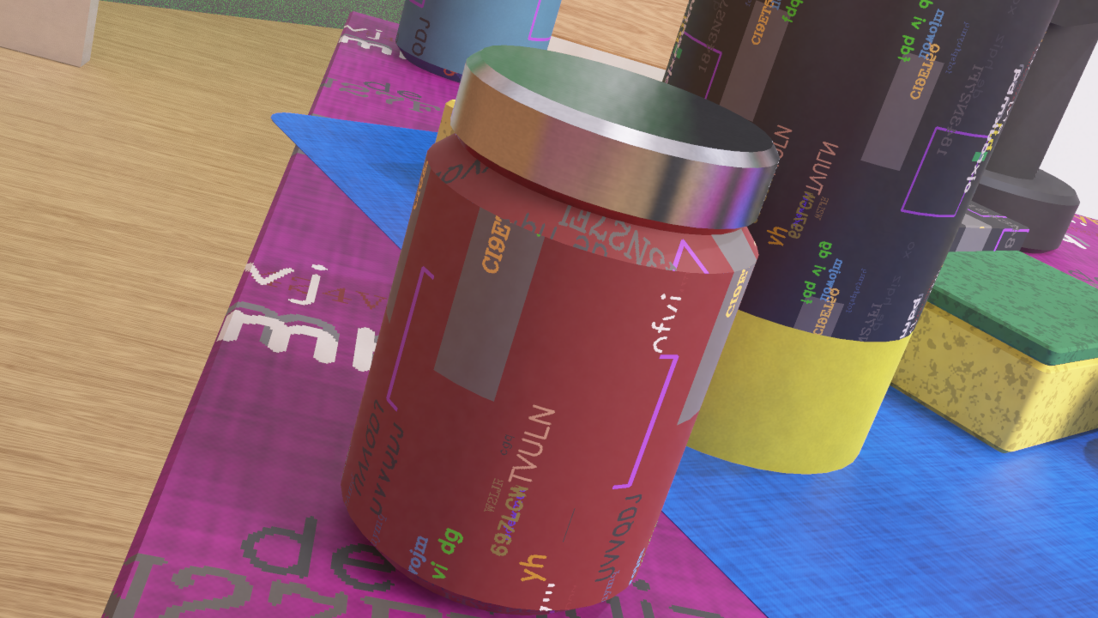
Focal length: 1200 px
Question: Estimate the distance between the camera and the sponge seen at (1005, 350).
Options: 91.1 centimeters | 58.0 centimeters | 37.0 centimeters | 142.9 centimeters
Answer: 37.0 centimeters

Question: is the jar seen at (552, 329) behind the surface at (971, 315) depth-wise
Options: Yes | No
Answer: No

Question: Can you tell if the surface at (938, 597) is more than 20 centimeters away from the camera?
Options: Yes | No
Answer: Yes

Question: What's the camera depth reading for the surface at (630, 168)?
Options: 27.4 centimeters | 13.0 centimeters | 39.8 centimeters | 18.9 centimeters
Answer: 18.9 centimeters

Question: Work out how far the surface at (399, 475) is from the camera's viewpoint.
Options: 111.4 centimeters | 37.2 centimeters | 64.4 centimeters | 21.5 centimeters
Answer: 21.5 centimeters

